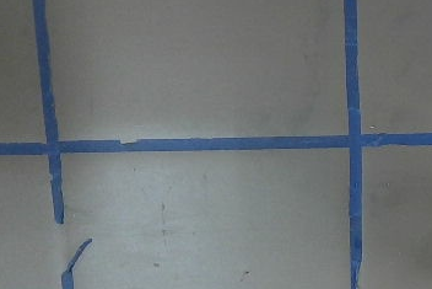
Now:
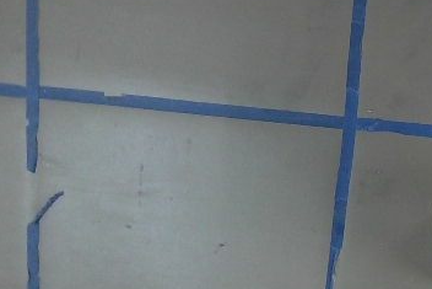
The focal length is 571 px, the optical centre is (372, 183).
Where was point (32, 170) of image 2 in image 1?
[60, 222]
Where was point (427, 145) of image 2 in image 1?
[431, 153]
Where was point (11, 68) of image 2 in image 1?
[31, 127]
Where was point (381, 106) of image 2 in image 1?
[382, 121]
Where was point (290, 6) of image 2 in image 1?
[285, 38]
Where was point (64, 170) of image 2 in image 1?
[90, 218]
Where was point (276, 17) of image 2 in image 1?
[274, 50]
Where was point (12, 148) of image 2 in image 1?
[40, 203]
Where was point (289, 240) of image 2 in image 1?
[310, 260]
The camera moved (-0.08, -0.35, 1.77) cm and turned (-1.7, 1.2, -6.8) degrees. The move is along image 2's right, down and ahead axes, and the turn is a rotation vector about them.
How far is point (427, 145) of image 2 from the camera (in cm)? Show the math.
In image 1: (431, 153)
Lens distortion: small
Without the rotation = (431, 153) rotated by (1.7, -1.2, 6.8) degrees = (423, 143)
Disparity in x = 423 - 427 = -4 px, too small to triangulate
Depth ≈ 44.6 cm
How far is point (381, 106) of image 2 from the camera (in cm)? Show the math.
In image 1: (382, 121)
Lens distortion: small
Without the rotation = (382, 121) rotated by (1.7, -1.2, 6.8) degrees = (378, 105)
Disparity in x = 378 - 381 = -3 px, too small to triangulate
Depth ≈ 44.0 cm
